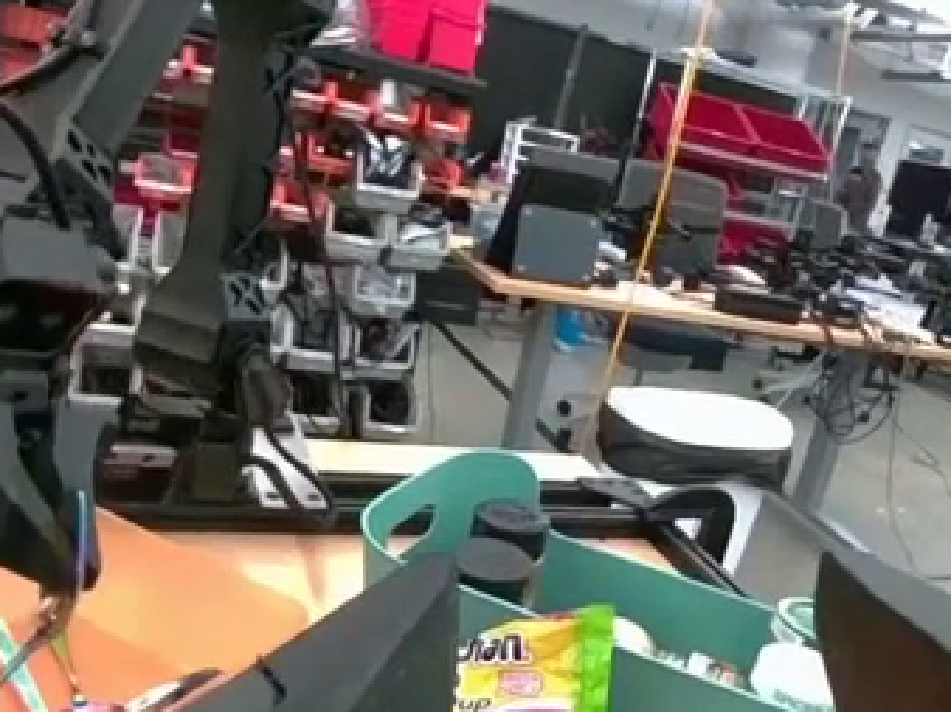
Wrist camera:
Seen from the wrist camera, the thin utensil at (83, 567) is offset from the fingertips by 188 mm left.
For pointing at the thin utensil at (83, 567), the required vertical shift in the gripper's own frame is down.
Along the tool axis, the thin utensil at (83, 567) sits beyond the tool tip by 207 mm.
